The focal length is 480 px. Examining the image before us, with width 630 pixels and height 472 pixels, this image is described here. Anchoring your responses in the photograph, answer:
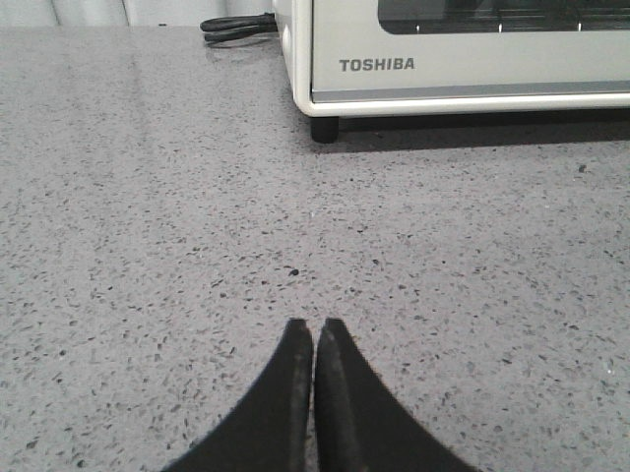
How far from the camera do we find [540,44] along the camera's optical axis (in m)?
0.255

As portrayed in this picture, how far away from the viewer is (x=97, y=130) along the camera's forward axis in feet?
1.015

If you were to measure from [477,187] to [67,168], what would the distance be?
21.9 centimetres

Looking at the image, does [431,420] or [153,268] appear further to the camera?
[153,268]

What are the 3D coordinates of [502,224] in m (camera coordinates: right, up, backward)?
(0.083, -0.004, -0.216)

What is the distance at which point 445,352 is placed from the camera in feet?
0.535

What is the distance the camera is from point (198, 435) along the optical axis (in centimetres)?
14.2

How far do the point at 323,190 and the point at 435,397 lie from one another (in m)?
0.123

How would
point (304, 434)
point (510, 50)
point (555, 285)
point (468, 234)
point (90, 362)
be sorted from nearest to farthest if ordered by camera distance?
1. point (304, 434)
2. point (90, 362)
3. point (555, 285)
4. point (468, 234)
5. point (510, 50)

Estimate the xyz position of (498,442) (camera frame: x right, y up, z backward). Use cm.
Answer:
(5.2, -6.4, -13.8)

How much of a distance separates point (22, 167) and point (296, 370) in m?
0.250

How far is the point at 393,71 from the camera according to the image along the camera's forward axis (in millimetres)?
254

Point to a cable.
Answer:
(236, 29)

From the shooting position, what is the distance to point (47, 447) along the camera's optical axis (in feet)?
0.460

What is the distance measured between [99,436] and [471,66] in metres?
0.234

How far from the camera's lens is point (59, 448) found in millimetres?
140

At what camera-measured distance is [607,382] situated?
0.500 feet

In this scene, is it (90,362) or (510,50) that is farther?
(510,50)
